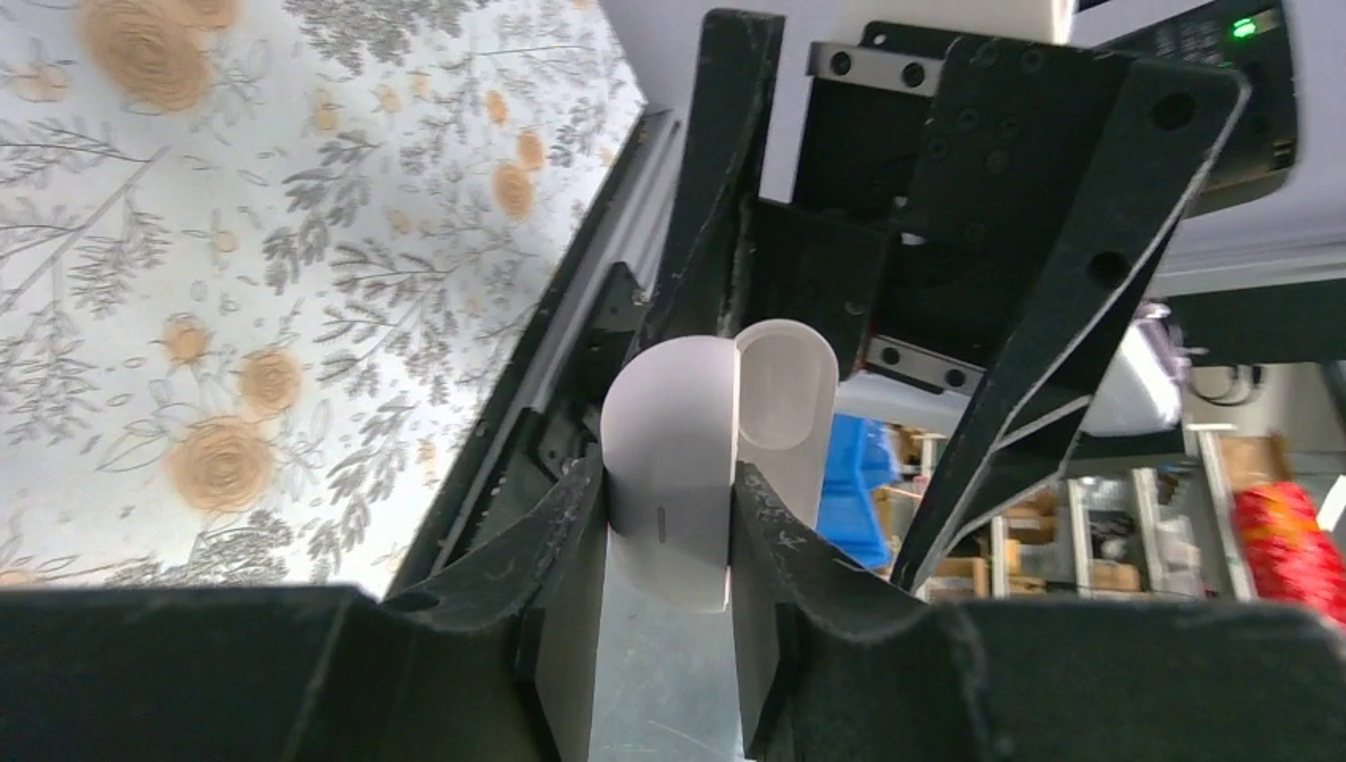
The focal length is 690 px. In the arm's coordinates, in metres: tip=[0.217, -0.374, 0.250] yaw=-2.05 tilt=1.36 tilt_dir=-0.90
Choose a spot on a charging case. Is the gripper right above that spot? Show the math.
Charging case: pixel (716, 400)
Spot straight below the gripper: (118, 503)
Offset right in the image ≈ -0.025 m, after correcting for the viewing angle (in raw pixels, the point is right of the landing spot)
Offset up in the image ≈ 0.009 m
Image right, in the arm's axes = (cos(yaw), sin(yaw)) = (cos(-2.05), sin(-2.05)) = (-0.461, -0.887)
Image up, in the arm's axes = (-sin(yaw), cos(yaw)) = (0.887, -0.461)
Move = offset right × image right + offset up × image up = -0.025 × (-0.461, -0.887) + 0.009 × (0.887, -0.461) = (0.020, 0.018) m
New position = tip + move = (0.217, -0.374) + (0.020, 0.018) = (0.237, -0.356) m
Length of the move = √(0.020² + 0.018²) = 0.027 m
Lined up (within 0.02 m)? 0.027 ≥ 0.02, so no
